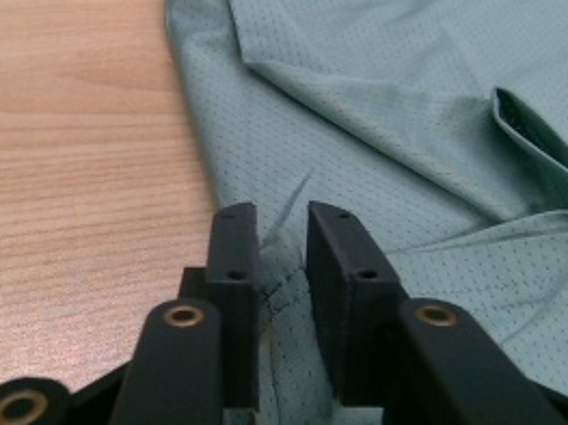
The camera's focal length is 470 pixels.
how much farther is the sleeve at [553, 180] compared to point [372, 363]
(in meters) Leave out the unit.
0.066
Is point [327, 169] nearer to the point the photo was taken from than point [450, 361]? Return a boolean.
False
Point [454, 134] to the sleeve at [553, 180], how far? (in meters) Leave out the unit.
0.032
Give me the depth of point [158, 389]. (in meters) Leave out the unit.
0.055
For this image, determine the depth of point [454, 134]. (in meters) Leave out the unit.
0.160
I'd like to know the distance between point [327, 169] and point [372, 363]. (in meters) Leave out the unit.
0.068
Of point [223, 275] and point [512, 199], which is a longer way from the camera?
point [512, 199]
